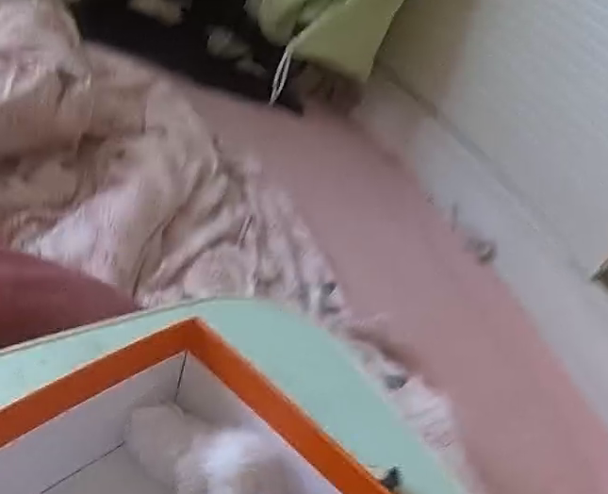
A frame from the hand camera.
How far does the camera sit from the spot at pixel (529, 432)? (Unit: cm)
About 60cm from the camera.

Please report the distance between the lens and the spot at pixel (74, 139). (Unit: cm)
61cm.

Checking: how far is the spot at pixel (592, 375) from my camera right now? (Unit: cm)
The spot at pixel (592, 375) sits about 71cm away.

